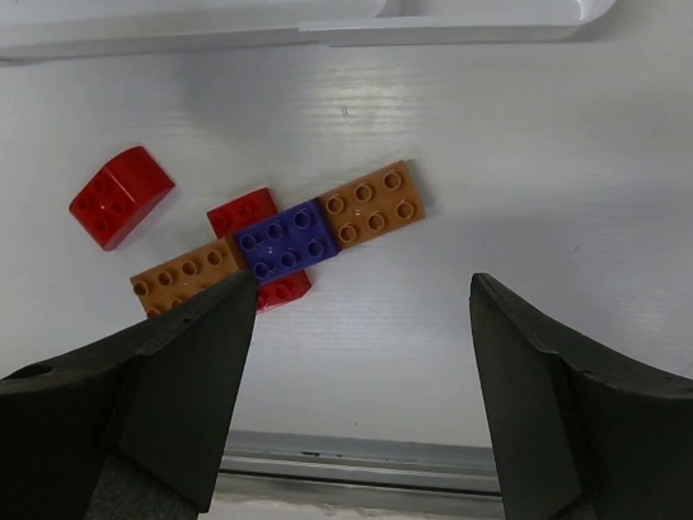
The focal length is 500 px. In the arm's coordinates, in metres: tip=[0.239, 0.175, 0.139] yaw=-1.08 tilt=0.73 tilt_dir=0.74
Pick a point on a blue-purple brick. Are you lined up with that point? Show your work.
Blue-purple brick: pixel (294, 239)
Going straight down, the gripper lands at: (415, 222)
Offset right in the image ~ -0.061 m
Offset up in the image ~ -0.010 m
Image right, in the arm's axes = (cos(yaw), sin(yaw)) = (cos(-1.08), sin(-1.08)) = (0.471, -0.882)
Image up, in the arm's axes = (-sin(yaw), cos(yaw)) = (0.882, 0.471)
Move = offset right * image right + offset up * image up = -0.061 * (0.471, -0.882) + (-0.010) * (0.882, 0.471) = (-0.038, 0.049) m
Target = tip + move = (0.239, 0.175) + (-0.038, 0.049) = (0.201, 0.224) m
Distance to move = sqrt((-0.038)**2 + 0.049**2) = 0.062 m
Lined up (within 0.02 m)? 0.062 >= 0.02, so no
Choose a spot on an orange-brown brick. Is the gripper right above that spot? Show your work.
Orange-brown brick: pixel (378, 204)
Going straight down, the gripper lands at: (415, 222)
Offset right in the image ~ -0.019 m
Offset up in the image ~ 0.009 m
Image right, in the arm's axes = (cos(yaw), sin(yaw)) = (cos(-1.08), sin(-1.08)) = (0.471, -0.882)
Image up, in the arm's axes = (-sin(yaw), cos(yaw)) = (0.882, 0.471)
Move = offset right * image right + offset up * image up = -0.019 * (0.471, -0.882) + 0.009 * (0.882, 0.471) = (-0.001, 0.021) m
Target = tip + move = (0.239, 0.175) + (-0.001, 0.021) = (0.238, 0.196) m
Distance to move = sqrt((-0.001)**2 + 0.021**2) = 0.021 m
Lined up (within 0.02 m)? 0.021 >= 0.02, so no
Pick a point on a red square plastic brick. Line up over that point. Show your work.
Red square plastic brick: pixel (123, 191)
Going straight down, the gripper lands at: (415, 222)
Offset right in the image ~ -0.164 m
Offset up in the image ~ 0.012 m
Image right, in the arm's axes = (cos(yaw), sin(yaw)) = (cos(-1.08), sin(-1.08)) = (0.471, -0.882)
Image up, in the arm's axes = (-sin(yaw), cos(yaw)) = (0.882, 0.471)
Move = offset right * image right + offset up * image up = -0.164 * (0.471, -0.882) + 0.012 * (0.882, 0.471) = (-0.067, 0.150) m
Target = tip + move = (0.239, 0.175) + (-0.067, 0.150) = (0.172, 0.325) m
Distance to move = sqrt((-0.067)**2 + 0.150**2) = 0.164 m
Already lined up (within 0.02 m)? 0.164 >= 0.02, so no
